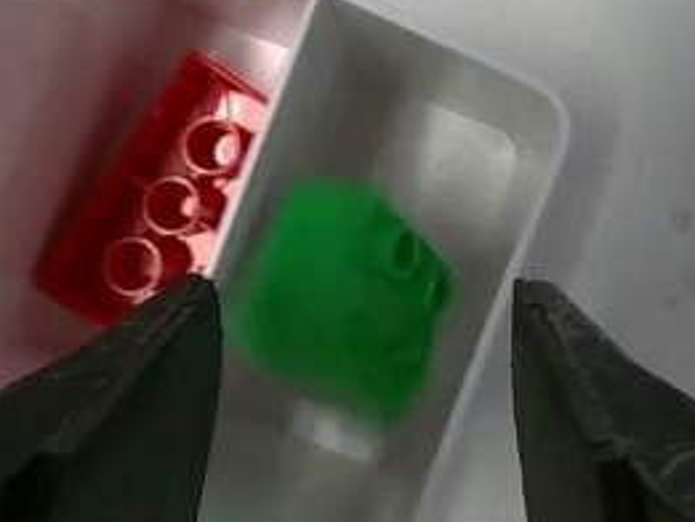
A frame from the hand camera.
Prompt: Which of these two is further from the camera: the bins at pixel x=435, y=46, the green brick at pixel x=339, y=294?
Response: The green brick is further.

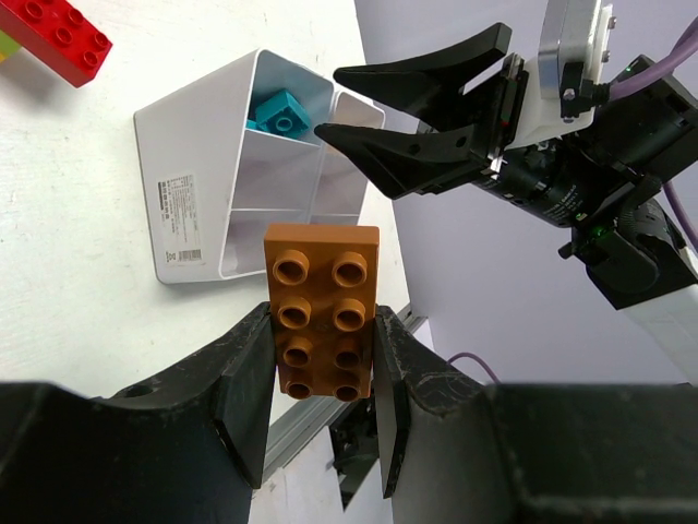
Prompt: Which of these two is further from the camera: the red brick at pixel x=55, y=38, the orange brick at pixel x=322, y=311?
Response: The red brick is further.

